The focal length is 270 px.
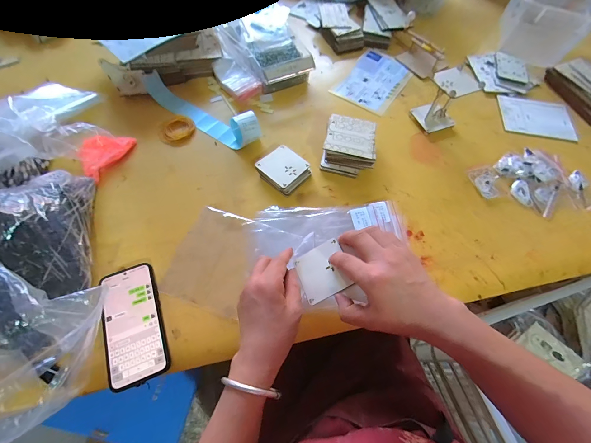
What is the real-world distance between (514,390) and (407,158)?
41.1cm

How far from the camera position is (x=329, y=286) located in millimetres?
367

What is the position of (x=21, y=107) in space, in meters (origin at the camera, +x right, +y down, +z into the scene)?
(-0.487, -0.203, 0.482)

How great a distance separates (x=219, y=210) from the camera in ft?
1.575

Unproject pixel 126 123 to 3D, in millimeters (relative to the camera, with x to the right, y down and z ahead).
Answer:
(-347, -202, 558)

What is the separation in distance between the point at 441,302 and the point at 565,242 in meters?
0.371

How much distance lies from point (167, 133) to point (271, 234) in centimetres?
31.7

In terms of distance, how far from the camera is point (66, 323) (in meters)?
0.348

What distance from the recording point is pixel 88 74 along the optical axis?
0.635m

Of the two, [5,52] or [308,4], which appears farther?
[308,4]

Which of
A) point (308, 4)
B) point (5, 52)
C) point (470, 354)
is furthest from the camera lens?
point (308, 4)

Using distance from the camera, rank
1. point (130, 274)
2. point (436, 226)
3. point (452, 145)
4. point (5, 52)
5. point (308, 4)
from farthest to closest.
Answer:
point (308, 4)
point (5, 52)
point (452, 145)
point (436, 226)
point (130, 274)

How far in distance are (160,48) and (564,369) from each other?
118.7 centimetres

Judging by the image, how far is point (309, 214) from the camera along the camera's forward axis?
18.90 inches

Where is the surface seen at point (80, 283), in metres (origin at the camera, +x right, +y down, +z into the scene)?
(-0.307, 0.088, 0.388)

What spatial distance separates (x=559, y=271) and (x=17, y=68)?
118.7 cm

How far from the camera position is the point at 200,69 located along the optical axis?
2.094 ft

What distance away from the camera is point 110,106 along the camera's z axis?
56.9cm

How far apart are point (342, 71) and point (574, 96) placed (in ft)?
1.814

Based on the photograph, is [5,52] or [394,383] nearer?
[394,383]

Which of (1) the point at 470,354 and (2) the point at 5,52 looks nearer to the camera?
(1) the point at 470,354

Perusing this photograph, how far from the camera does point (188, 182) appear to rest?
51.1cm

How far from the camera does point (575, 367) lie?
0.650 meters
